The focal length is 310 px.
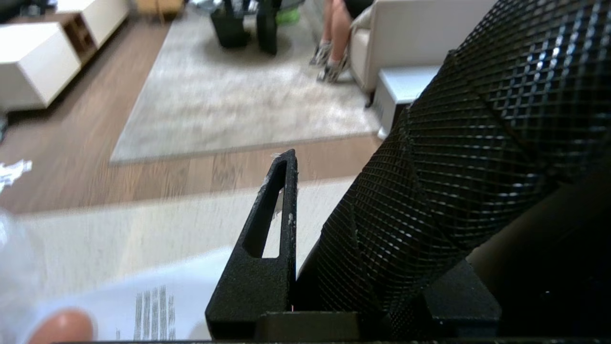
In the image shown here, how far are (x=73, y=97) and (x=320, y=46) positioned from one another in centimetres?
189.4

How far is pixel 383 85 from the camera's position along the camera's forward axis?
1780 millimetres

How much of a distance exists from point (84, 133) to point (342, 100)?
1693 mm

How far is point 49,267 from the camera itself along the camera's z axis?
12.52 inches

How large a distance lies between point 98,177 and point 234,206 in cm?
162.4

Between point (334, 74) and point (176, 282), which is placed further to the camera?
point (334, 74)

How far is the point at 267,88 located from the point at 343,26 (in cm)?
69.3

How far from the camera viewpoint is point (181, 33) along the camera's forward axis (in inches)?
124.76

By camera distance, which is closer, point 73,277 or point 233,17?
point 73,277

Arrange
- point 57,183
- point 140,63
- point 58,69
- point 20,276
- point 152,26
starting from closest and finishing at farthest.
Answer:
1. point 20,276
2. point 57,183
3. point 58,69
4. point 140,63
5. point 152,26

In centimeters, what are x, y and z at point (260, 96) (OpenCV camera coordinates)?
(-33.0, -56.9, 221.9)

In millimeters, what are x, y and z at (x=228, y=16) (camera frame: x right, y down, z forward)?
(-604, -1241, 2381)

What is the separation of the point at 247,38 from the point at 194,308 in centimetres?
290.2

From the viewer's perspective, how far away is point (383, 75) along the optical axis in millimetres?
1781

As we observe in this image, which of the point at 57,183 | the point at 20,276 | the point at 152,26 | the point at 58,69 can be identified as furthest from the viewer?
the point at 152,26

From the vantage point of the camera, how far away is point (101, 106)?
2.15 meters

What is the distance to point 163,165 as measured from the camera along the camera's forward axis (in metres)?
1.69

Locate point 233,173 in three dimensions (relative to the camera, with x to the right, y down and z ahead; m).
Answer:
(-0.389, -0.014, 1.643)

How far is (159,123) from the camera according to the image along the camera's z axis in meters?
1.98

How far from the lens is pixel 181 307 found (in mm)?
288

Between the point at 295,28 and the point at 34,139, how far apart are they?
7.960 ft

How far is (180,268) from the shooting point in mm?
317

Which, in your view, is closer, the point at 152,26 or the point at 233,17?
the point at 233,17
